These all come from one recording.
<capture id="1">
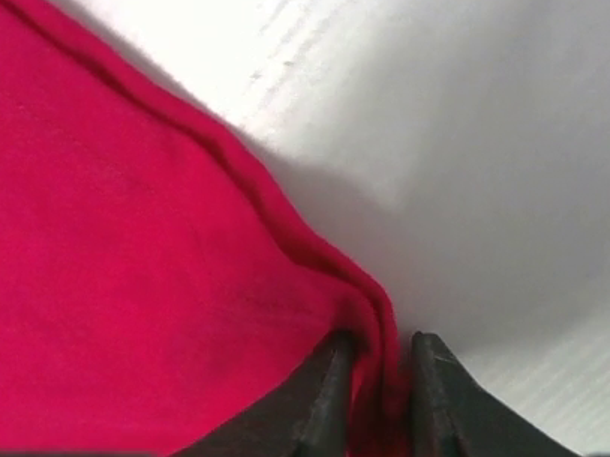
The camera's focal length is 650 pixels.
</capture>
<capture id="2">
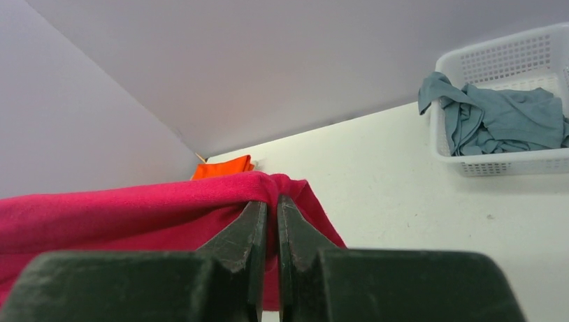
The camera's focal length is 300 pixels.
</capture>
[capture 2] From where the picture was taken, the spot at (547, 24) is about 67 centimetres away.
